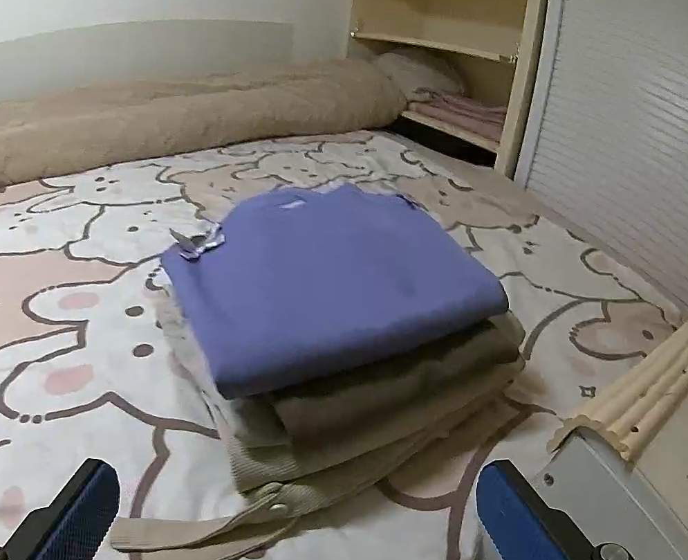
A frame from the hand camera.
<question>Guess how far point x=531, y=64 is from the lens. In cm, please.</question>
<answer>91.9</answer>
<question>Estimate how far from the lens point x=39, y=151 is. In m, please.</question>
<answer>0.856</answer>
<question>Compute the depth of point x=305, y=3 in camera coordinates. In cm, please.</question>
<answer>132.9</answer>
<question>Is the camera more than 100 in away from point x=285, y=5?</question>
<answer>No</answer>
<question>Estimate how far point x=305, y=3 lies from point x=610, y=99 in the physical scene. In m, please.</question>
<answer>1.082</answer>
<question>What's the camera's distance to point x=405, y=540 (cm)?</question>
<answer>28.3</answer>
